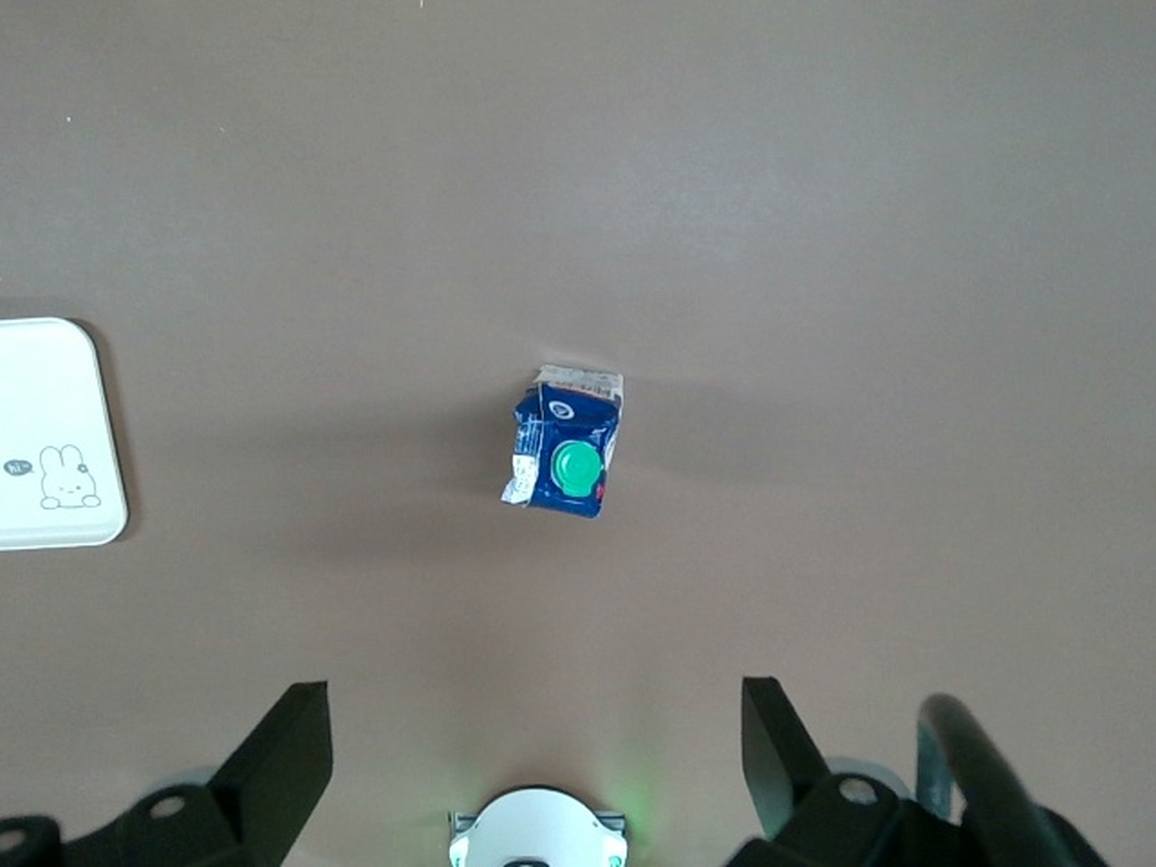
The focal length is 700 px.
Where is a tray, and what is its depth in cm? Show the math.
Position in the image: (56, 434)
Opposite edges: (64, 318), (64, 546)
Span in the image = 546 - 318 = 228 px
Physical span ~ 22.4 cm
Depth = focal length * physical span / span in the image = 700 * 22.4 / 228 = 68.8 cm
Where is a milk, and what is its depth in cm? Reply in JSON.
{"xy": [569, 443], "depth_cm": 44.8}
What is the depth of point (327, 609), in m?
0.694
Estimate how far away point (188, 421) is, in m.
0.658
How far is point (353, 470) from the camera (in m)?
0.664
